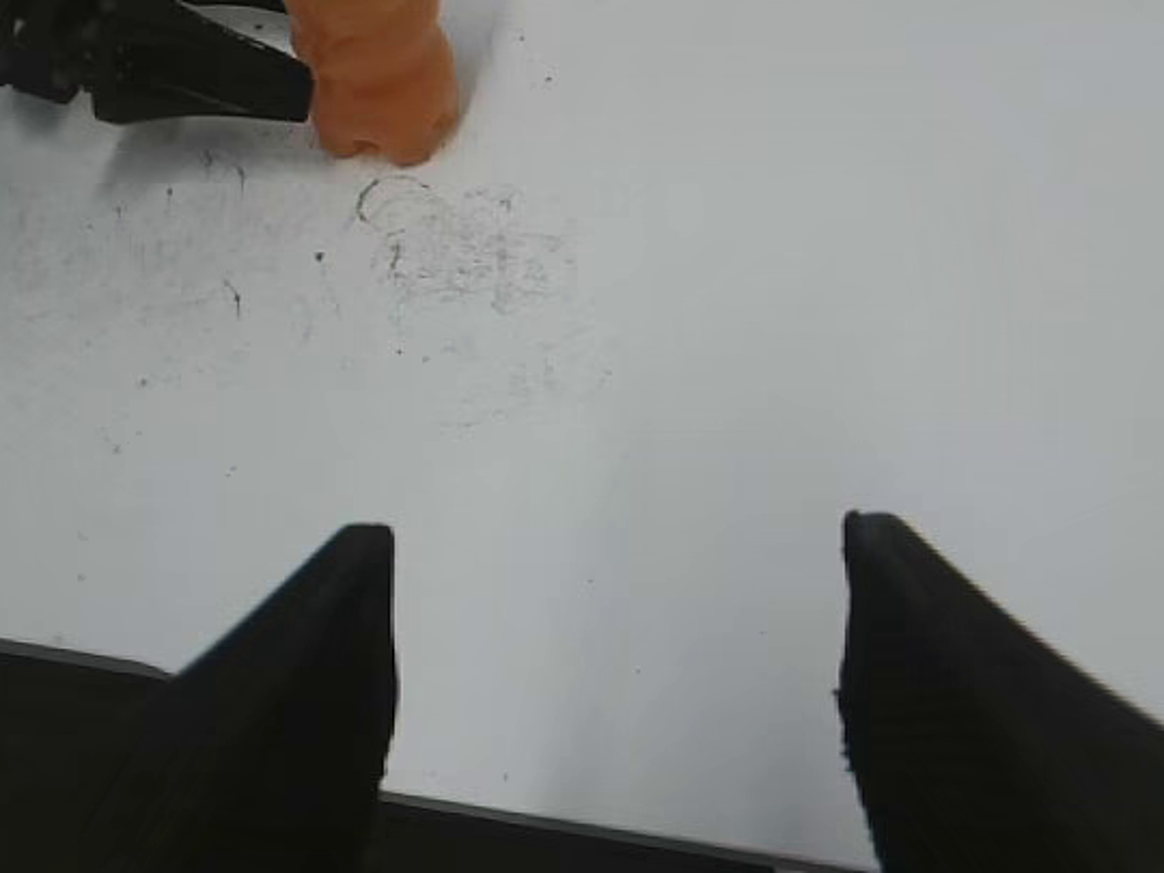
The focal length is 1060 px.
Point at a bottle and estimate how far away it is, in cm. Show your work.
Pixel: (367, 37)
Opposite edges: (294, 47), (440, 10)
Size in pixels = √((440 − 294)² + (47 − 10)²) = 151 px
Physical size ≈ 5.5 cm
Distance = focal length × physical size / size in pixels = 1060 × 5.5 / 151 = 38.6 cm
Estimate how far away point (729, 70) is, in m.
0.47
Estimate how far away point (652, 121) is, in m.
0.45
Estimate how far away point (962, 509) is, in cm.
35.9
